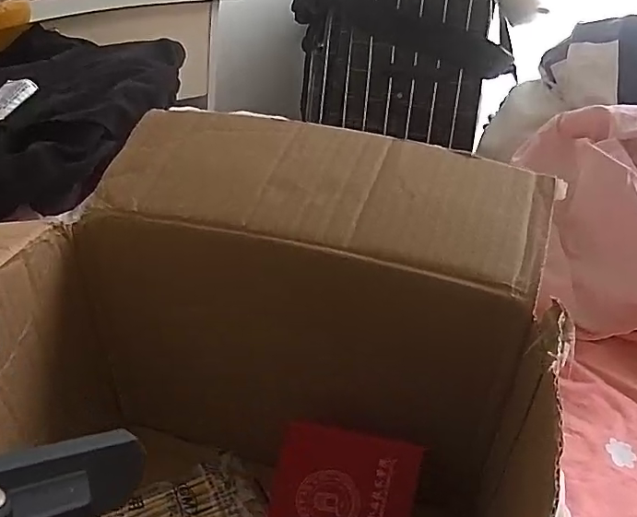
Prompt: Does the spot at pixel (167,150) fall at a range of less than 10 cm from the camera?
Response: no

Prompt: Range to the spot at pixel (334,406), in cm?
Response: 29 cm

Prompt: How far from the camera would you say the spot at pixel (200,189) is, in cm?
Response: 28 cm

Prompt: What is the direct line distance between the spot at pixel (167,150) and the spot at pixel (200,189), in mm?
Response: 42 mm

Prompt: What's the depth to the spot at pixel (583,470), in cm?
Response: 34 cm

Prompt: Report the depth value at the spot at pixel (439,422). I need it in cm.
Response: 27 cm

